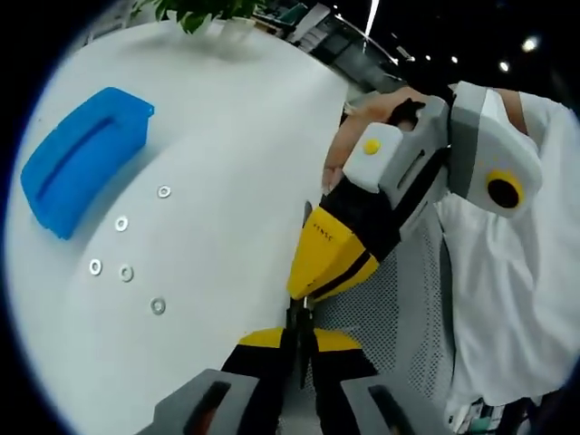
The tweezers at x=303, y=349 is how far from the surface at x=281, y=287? about 11.8 centimetres
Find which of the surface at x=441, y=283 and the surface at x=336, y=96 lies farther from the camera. the surface at x=336, y=96
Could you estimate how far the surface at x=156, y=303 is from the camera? about 12.6 centimetres
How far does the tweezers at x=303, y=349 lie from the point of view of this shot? about 9.4 centimetres
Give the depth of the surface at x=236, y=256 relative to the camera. about 19.2 centimetres
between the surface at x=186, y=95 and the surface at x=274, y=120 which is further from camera the surface at x=274, y=120
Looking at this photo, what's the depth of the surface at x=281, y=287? about 20.9 centimetres
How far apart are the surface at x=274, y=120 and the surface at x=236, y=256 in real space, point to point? about 28.0 centimetres
